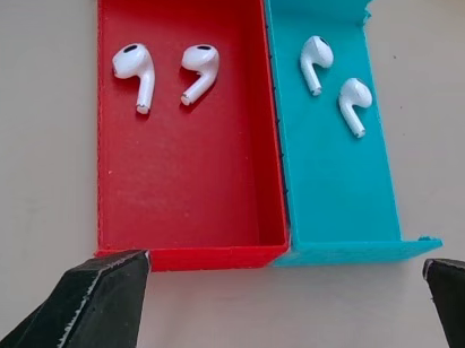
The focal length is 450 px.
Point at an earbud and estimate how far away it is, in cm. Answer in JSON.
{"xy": [134, 60], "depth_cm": 19.9}
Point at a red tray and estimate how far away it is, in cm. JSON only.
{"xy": [191, 192], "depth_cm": 20.3}
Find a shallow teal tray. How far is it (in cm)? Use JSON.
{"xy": [339, 190], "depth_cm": 22.5}
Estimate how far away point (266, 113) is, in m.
0.20
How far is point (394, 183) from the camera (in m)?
0.24
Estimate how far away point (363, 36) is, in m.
0.26
